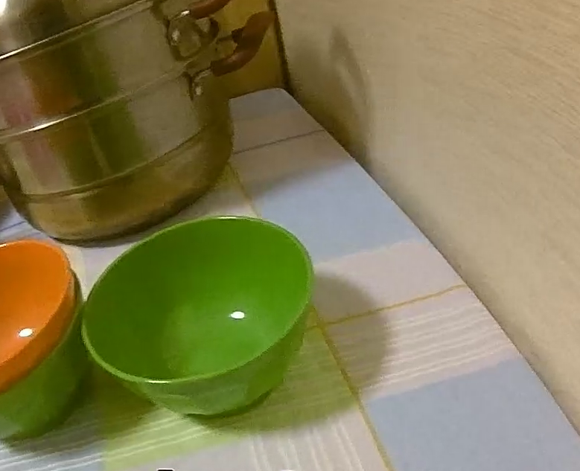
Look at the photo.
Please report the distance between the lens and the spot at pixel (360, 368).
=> Its depth is about 37.7 cm.
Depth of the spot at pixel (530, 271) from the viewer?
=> Depth: 34.8 cm.
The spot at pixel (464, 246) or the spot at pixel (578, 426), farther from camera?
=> The spot at pixel (464, 246) sits farther back.
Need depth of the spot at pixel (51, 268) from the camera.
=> That's 38.5 cm.
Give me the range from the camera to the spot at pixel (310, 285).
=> Estimated at 32.9 cm.
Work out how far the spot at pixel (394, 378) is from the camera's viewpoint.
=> The spot at pixel (394, 378) sits about 36.5 cm away.
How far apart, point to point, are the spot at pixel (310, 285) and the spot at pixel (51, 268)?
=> They're about 19.7 cm apart.
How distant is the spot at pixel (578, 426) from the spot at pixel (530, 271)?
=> roughly 10.7 cm
